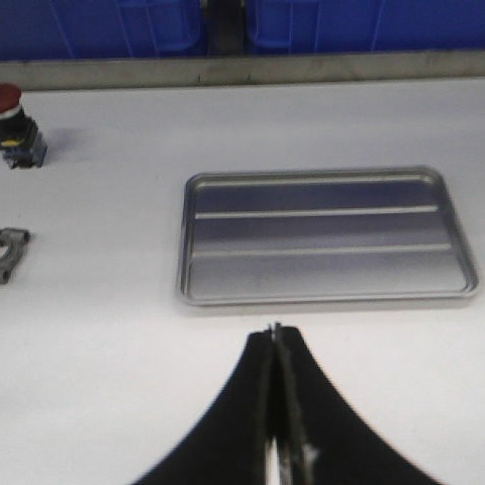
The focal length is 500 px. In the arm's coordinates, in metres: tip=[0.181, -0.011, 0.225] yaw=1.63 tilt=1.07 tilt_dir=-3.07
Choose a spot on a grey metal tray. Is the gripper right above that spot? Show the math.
Grey metal tray: at (355, 234)
Where the gripper would land: below the image
Offset right in the image ≈ 0.064 m
Offset up in the image ≈ 0.223 m
Image right, in the arm's axes = (cos(yaw), sin(yaw)) = (cos(1.63), sin(1.63)) = (-0.059, 0.998)
Image up, in the arm's axes = (-sin(yaw), cos(yaw)) = (-0.998, -0.059)
Move = offset right × image right + offset up × image up = 0.064 × (-0.059, 0.998) + 0.223 × (-0.998, -0.059) = (-0.226, 0.051) m
Target = tip + move = (0.181, -0.011) + (-0.226, 0.051) = (-0.045, 0.040) m
Length of the move = √((-0.226)² + 0.051²) = 0.232 m
Lined up (within 0.02 m)? 0.232 ≥ 0.02, so no
